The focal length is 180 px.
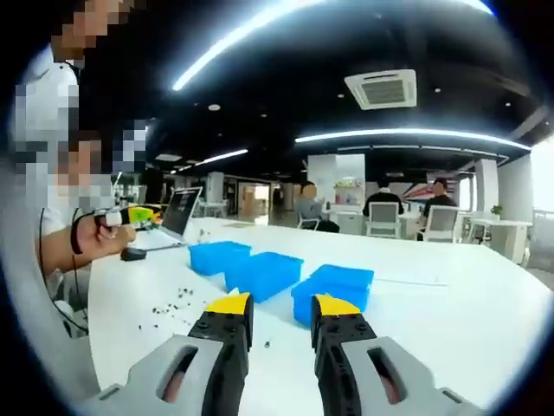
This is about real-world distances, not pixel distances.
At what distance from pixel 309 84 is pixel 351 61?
759 mm

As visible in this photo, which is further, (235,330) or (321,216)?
(321,216)

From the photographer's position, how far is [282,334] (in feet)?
0.756

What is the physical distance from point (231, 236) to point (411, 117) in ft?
11.614

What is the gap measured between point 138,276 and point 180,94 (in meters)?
3.130

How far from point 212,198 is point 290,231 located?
4229 mm

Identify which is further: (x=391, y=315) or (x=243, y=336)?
(x=391, y=315)

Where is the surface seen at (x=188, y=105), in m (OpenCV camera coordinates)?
(-1.696, -1.920, 2.655)

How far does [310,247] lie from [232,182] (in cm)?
444.9

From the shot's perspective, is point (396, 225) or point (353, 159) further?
point (353, 159)

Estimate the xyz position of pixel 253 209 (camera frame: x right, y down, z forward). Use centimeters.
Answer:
(-71.8, -1.3, 477.5)

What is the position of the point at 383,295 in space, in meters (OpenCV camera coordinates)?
(0.224, 0.187, 0.320)

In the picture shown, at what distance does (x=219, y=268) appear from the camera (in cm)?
45.4

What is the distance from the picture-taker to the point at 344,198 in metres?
3.924

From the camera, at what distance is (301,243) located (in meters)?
0.837

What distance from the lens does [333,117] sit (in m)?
3.084

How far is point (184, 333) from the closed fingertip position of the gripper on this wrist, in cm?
21.3

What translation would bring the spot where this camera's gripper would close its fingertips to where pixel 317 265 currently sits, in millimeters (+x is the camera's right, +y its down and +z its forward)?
(102, 118, 415)

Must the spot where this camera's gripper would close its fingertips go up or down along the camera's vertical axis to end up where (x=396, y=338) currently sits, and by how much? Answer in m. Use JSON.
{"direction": "down", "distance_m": 0.139}

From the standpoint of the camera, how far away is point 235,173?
4.899 meters

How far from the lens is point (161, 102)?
2360 mm

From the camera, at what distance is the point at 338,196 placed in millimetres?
4013

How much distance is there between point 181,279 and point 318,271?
0.328 meters

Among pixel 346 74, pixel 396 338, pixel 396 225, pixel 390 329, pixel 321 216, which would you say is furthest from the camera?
pixel 321 216

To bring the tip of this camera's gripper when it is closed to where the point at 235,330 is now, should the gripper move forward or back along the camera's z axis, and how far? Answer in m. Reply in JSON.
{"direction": "back", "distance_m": 0.058}

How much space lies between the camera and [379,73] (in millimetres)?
1468

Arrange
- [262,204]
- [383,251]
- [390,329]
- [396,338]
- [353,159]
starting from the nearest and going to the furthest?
[396,338], [390,329], [383,251], [353,159], [262,204]
